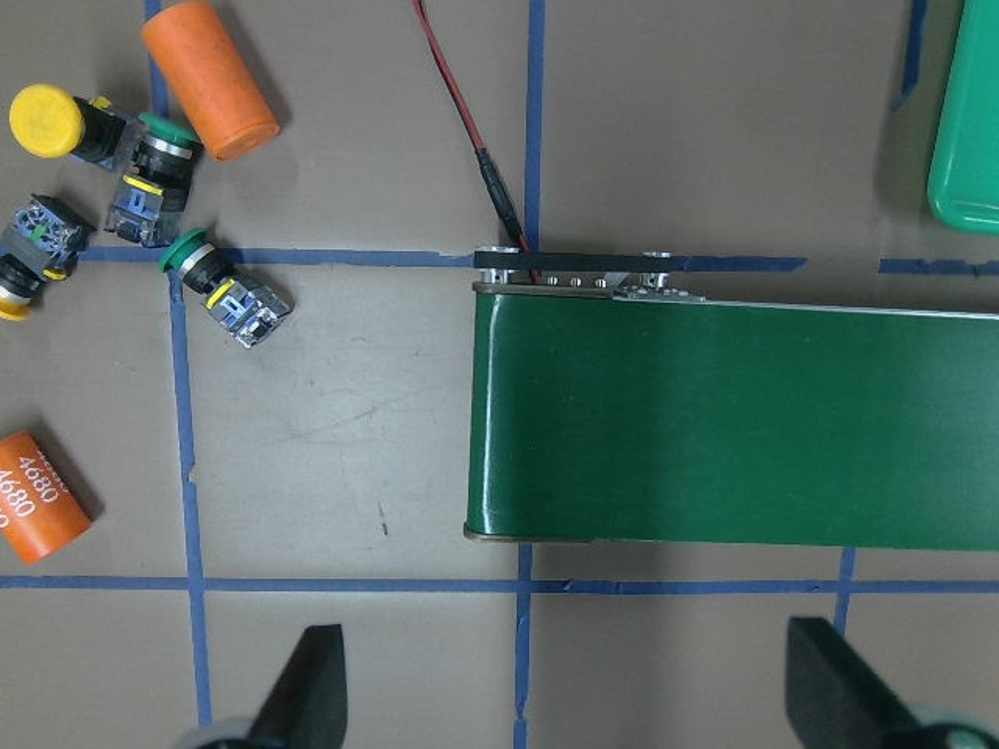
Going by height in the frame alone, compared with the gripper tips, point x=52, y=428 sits higher.
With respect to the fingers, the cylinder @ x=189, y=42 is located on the left.
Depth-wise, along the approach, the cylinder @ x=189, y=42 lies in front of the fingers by 285 mm.
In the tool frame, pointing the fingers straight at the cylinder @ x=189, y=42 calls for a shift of 197 mm left and 221 mm up.
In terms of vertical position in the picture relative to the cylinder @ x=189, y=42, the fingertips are further down.
